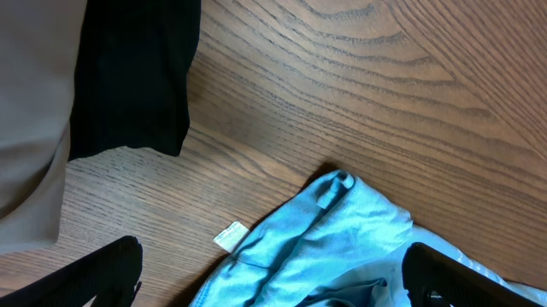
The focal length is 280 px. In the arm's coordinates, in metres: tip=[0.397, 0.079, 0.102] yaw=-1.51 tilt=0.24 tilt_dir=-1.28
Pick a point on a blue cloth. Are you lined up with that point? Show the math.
Blue cloth: at (318, 258)
Going straight down, the gripper lands at: (237, 141)
Gap right in the picture ≈ 0.056 m
Gap up in the picture ≈ -0.092 m
Picture right, in the arm's axes = (cos(yaw), sin(yaw)) = (cos(-1.51), sin(-1.51)) = (0.061, -0.998)
Picture up, in the arm's axes = (-sin(yaw), cos(yaw)) = (0.998, 0.061)
Move = gap right * picture right + gap up * picture up = 0.056 * (0.061, -0.998) + (-0.092) * (0.998, 0.061) = (-0.088, -0.061) m
Goal = tip + move = (0.397, 0.079) + (-0.088, -0.061) = (0.309, 0.018) m
Length of the move = sqrt((-0.088)^2 + (-0.061)^2) = 0.107 m
Lined up (within 0.02 m)? 0.107 >= 0.02, so no
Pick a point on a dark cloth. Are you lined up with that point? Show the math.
Dark cloth: at (139, 32)
Going straight down, the gripper lands at: (237, 141)
Gap right in the picture ≈ -0.039 m
Gap up in the picture ≈ 0.069 m
Picture right, in the arm's axes = (cos(yaw), sin(yaw)) = (cos(-1.51), sin(-1.51)) = (0.061, -0.998)
Picture up, in the arm's axes = (-sin(yaw), cos(yaw)) = (0.998, 0.061)
Move = gap right * picture right + gap up * picture up = -0.039 * (0.061, -0.998) + 0.069 * (0.998, 0.061) = (0.066, 0.043) m
Goal = tip + move = (0.397, 0.079) + (0.066, 0.043) = (0.463, 0.122) m
Length of the move = sqrt(0.066^2 + 0.043^2) = 0.079 m
Lined up (within 0.02 m)? 0.079 >= 0.02, so no
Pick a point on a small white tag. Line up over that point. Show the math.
Small white tag: at (232, 234)
Going straight down, the gripper lands at: (237, 141)
Gap right in the picture ≈ -0.007 m
Gap up in the picture ≈ -0.080 m
Picture right, in the arm's axes = (cos(yaw), sin(yaw)) = (cos(-1.51), sin(-1.51)) = (0.061, -0.998)
Picture up, in the arm's axes = (-sin(yaw), cos(yaw)) = (0.998, 0.061)
Move = gap right * picture right + gap up * picture up = -0.007 * (0.061, -0.998) + (-0.080) * (0.998, 0.061) = (-0.080, 0.002) m
Goal = tip + move = (0.397, 0.079) + (-0.080, 0.002) = (0.317, 0.081) m
Length of the move = sqrt((-0.080)^2 + 0.002^2) = 0.080 m
Lined up to begin with (within 0.02 m)? 0.080 >= 0.02, so no
